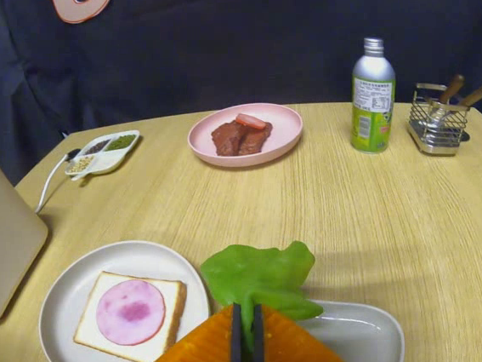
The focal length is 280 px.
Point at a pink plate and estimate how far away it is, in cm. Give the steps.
Pixel: (280, 116)
Opposite edges: (190, 145), (302, 125)
Apparent size = √((302 − 190)² + (145 − 125)²) = 114 px
Actual size ≈ 21.1 cm
Depth = focal length × actual size ÷ apparent size = 280 × 21.1 ÷ 114 = 51.8 cm
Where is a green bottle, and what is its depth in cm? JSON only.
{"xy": [371, 77], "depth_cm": 32.1}
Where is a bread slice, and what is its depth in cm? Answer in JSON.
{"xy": [144, 352], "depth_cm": 19.3}
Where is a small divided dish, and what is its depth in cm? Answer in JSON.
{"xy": [99, 158], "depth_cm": 53.5}
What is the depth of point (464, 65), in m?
0.462
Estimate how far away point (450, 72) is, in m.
0.492
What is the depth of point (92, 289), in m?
0.249
